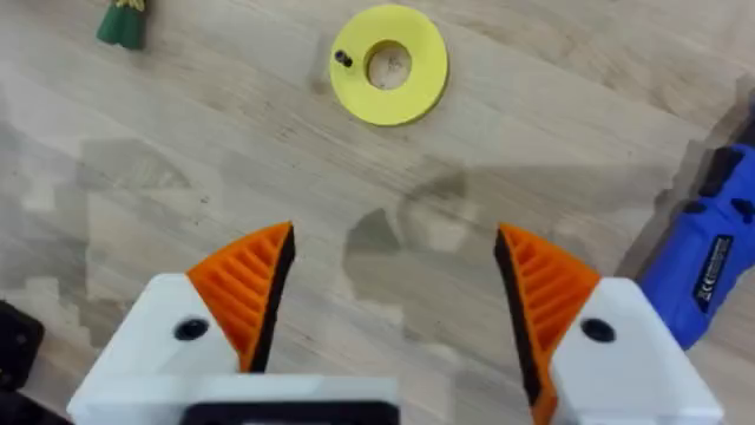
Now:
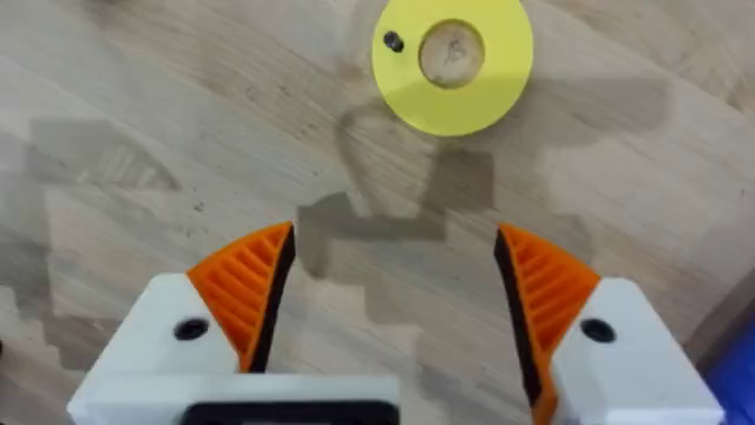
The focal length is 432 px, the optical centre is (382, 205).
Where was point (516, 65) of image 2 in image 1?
[435, 70]
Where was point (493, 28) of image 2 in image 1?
[416, 44]
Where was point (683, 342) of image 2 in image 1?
hidden
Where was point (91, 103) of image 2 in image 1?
[126, 125]
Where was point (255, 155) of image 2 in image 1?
[248, 155]
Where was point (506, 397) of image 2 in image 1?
[463, 350]
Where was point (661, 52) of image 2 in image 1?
[547, 52]
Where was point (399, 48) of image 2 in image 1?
[348, 64]
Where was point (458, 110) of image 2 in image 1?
[396, 105]
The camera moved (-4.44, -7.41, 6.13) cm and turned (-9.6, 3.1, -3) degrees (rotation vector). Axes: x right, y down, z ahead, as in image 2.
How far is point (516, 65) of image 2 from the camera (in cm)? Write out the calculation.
Same point in image 1: (435, 70)
Lens distortion: small
Corrected for the turn = (435, 70) rotated by (9.6, -3.1, 3) degrees = (424, -11)
Parallax in x = 424 - 516 = -92 px
Pixels from centre = 424 - 382 = 42 px
Depth = (focal length · move right - pixels from centre · move ahead) / parallax = (432 · (-4.44) - 42 · 6.13) / (-92) = (-1918.08 - 257.46) / (-92) = -2175.54 / (-92) = 23.6 cm
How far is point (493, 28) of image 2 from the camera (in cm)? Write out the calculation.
Same point in image 1: (416, 44)
Lens distortion: small
Corrected for the turn = (416, 44) rotated by (9.6, -3.1, 3) degrees = (405, -42)
Parallax in x = 405 - 493 = -88 px
Pixels from centre = 405 - 382 = 23 px
Depth = (focal length · move right - pixels from centre · move ahead) / parallax = (432 · (-4.44) - 23 · 6.13) / (-88) = (-1918.08 - 140.99) / (-88) = -2059.07 / (-88) = 23.4 cm
